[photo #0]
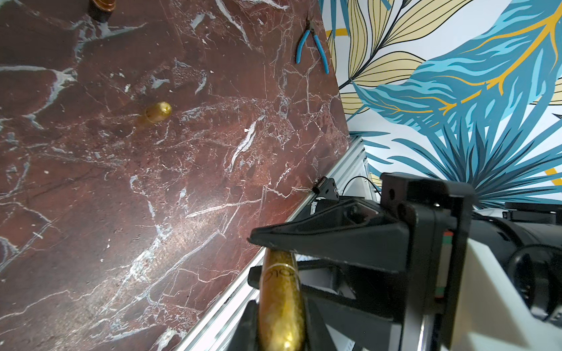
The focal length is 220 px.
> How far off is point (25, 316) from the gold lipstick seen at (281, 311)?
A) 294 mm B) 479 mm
A) 294 mm
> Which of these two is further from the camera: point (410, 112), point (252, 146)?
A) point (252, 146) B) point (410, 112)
B) point (410, 112)
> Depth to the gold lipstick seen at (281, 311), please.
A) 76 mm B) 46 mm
A) 76 mm
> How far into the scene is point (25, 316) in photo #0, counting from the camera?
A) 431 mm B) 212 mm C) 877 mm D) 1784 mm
B) 212 mm
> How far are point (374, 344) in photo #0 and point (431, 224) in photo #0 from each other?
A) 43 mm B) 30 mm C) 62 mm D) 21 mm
C) 62 mm
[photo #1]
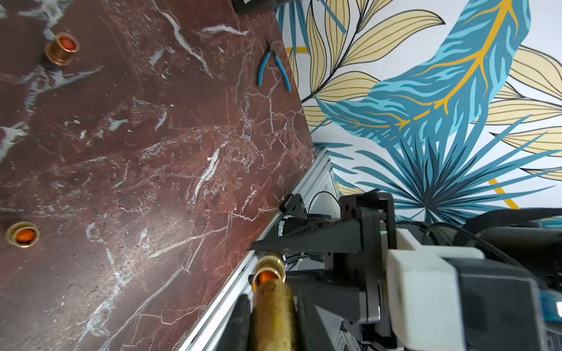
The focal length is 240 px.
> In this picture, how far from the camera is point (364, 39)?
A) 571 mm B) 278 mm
A) 571 mm
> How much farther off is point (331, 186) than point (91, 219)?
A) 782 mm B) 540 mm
B) 540 mm
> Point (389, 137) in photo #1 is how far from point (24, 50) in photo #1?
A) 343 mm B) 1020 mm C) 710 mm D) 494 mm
C) 710 mm
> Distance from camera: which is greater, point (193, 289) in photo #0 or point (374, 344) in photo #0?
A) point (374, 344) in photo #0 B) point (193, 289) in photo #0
B) point (193, 289) in photo #0
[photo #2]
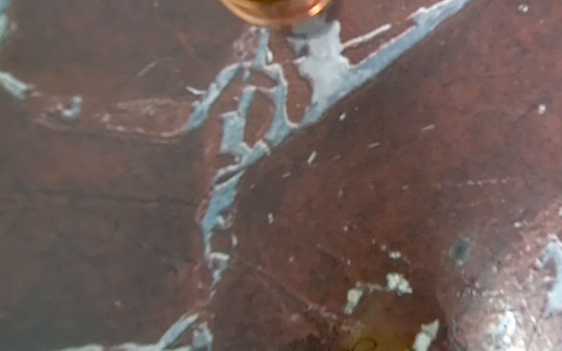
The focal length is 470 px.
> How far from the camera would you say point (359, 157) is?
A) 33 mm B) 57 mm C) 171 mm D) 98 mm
D) 98 mm
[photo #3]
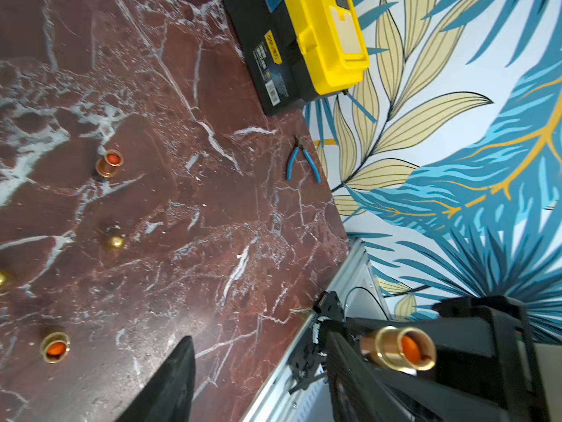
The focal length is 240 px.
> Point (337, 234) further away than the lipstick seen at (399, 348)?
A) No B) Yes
B) Yes
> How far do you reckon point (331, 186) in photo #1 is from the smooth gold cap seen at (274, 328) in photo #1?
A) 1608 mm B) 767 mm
B) 767 mm
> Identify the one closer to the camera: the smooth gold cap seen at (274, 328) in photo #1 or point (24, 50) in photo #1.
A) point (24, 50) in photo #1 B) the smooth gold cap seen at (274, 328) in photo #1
B) the smooth gold cap seen at (274, 328) in photo #1
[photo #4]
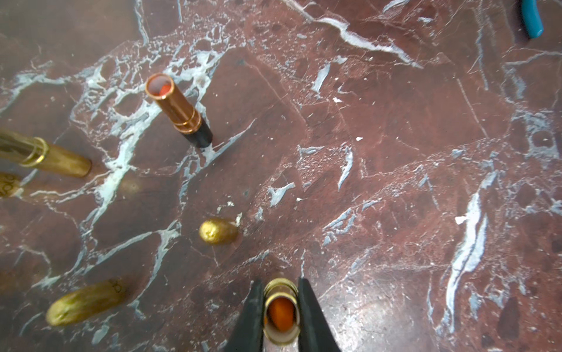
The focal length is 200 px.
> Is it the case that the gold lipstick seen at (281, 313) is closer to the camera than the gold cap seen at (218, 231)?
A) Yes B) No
A) Yes
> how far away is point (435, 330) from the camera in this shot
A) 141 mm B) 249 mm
A) 141 mm
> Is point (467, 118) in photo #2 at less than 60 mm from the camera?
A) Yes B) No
B) No
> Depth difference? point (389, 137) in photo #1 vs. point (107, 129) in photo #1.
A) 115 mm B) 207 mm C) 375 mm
C) 375 mm
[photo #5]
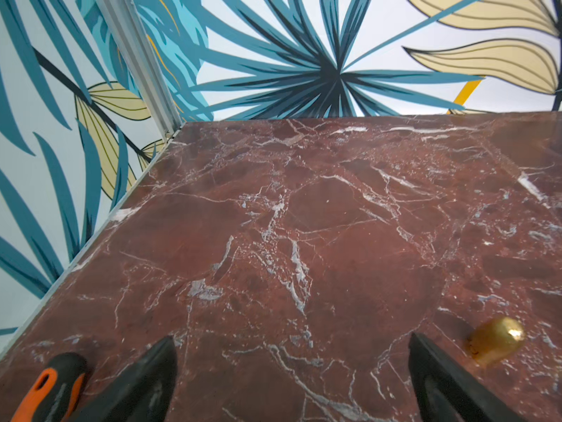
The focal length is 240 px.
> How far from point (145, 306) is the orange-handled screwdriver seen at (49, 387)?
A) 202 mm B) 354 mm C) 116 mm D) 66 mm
D) 66 mm
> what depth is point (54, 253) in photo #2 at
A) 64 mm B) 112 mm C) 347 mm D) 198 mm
B) 112 mm
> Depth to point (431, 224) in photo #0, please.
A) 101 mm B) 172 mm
A) 101 mm
